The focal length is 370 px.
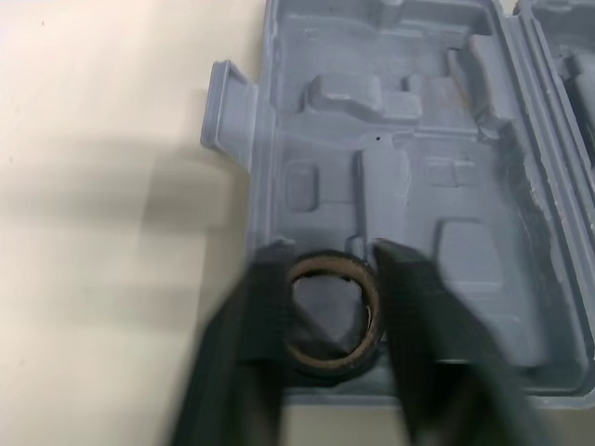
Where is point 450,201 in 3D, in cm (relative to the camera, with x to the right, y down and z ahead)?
(6.4, -0.9, 15.6)

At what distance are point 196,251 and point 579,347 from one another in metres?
0.142

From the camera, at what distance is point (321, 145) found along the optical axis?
16.2cm

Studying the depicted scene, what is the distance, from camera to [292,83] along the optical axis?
181 millimetres

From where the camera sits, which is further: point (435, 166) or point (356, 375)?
point (435, 166)

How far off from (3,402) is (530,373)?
17.9 cm

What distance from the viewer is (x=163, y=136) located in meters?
0.166

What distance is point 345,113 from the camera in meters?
0.168

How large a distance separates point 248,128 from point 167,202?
0.150ft

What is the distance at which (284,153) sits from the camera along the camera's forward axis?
15.8 cm

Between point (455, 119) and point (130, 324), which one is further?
point (455, 119)

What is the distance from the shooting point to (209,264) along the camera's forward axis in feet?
0.465

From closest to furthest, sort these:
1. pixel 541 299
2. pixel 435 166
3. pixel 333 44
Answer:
pixel 541 299 < pixel 435 166 < pixel 333 44

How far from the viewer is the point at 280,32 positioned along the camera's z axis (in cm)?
18.7

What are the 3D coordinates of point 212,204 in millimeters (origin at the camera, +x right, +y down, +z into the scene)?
(-36, -7, 152)

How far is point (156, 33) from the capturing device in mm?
194

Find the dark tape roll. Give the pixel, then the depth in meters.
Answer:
(309,353), 0.121 meters

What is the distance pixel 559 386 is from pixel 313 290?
0.087m
